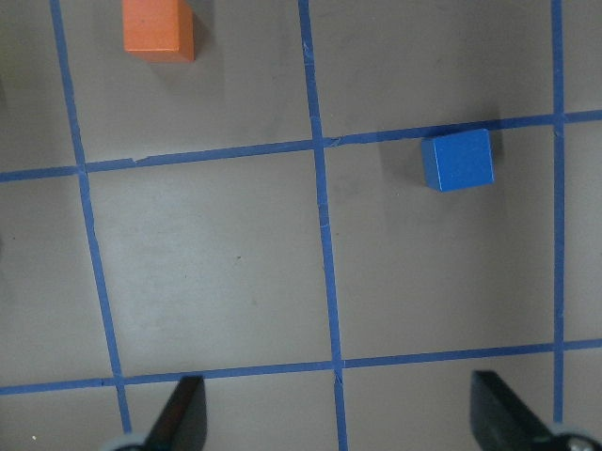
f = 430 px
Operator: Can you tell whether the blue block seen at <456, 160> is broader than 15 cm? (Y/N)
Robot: N
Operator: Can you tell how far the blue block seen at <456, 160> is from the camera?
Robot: 38.7 cm
